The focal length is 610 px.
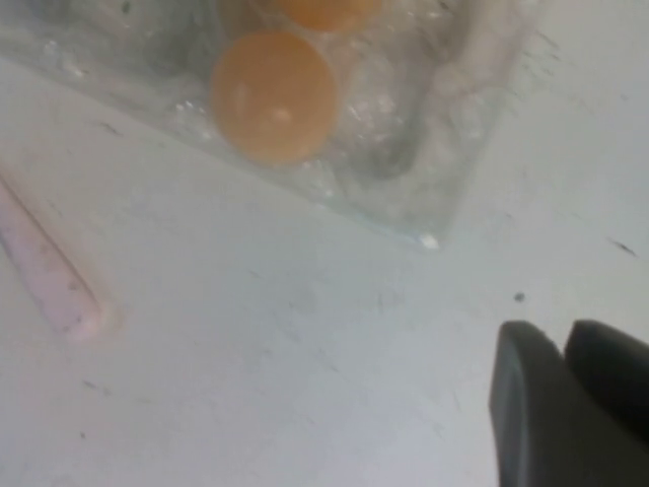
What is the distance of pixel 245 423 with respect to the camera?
279 millimetres

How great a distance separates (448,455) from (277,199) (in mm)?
138

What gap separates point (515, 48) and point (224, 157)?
0.12 m

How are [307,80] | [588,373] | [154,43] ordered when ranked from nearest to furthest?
[588,373]
[307,80]
[154,43]

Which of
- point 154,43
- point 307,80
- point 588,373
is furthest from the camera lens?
point 154,43

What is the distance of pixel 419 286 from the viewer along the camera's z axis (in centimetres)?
26.4

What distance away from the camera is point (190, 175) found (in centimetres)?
25.9

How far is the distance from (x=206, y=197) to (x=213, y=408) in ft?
0.32

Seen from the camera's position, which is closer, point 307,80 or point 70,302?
point 307,80

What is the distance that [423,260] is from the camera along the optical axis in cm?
26.2

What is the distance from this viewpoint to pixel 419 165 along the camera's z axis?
0.26m

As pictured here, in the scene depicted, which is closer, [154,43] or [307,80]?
[307,80]

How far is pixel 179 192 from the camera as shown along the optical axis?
0.26 m

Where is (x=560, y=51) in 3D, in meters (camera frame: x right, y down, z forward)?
(0.097, -0.079, 0.245)

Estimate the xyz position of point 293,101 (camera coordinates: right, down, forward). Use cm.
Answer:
(-0.7, -4.8, 20.0)

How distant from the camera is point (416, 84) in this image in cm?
24.5

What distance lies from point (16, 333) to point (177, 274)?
0.08 metres

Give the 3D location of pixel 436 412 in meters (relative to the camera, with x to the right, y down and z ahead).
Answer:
(0.053, 0.072, 0.274)

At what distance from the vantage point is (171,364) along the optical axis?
275 millimetres

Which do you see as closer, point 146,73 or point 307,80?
point 307,80

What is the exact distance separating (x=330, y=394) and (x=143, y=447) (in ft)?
0.29

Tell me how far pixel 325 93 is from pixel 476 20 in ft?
0.25

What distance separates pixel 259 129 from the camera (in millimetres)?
199
